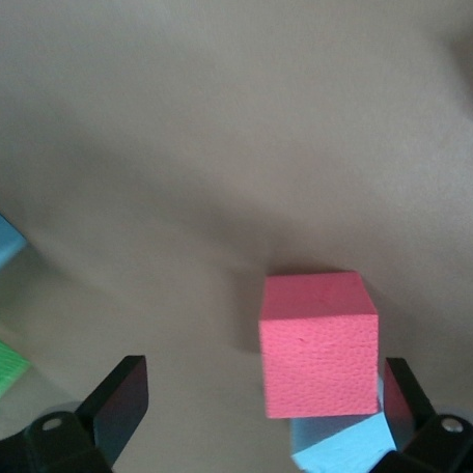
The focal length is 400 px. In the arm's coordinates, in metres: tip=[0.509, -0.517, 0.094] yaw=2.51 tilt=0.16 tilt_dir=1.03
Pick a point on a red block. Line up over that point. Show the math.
Red block: pixel (318, 339)
Spot straight below the gripper: (268, 334)
Error right in the image ≈ 0.025 m
Error up in the image ≈ -0.004 m
Image right, in the arm's axes = (cos(yaw), sin(yaw)) = (cos(2.51), sin(2.51)) = (-0.807, 0.590)
Image up, in the arm's axes = (-sin(yaw), cos(yaw)) = (-0.590, -0.807)
Move = error right × image right + error up × image up = 0.025 × (-0.807, 0.590) + (-0.004) × (-0.590, -0.807) = (-0.018, 0.018) m
Goal = tip + move = (0.509, -0.517) + (-0.018, 0.018) = (0.491, -0.499) m
Length of the move = √((-0.018)² + 0.018²) = 0.025 m
Lined up already (within 0.02 m)? 0.025 ≥ 0.02, so no
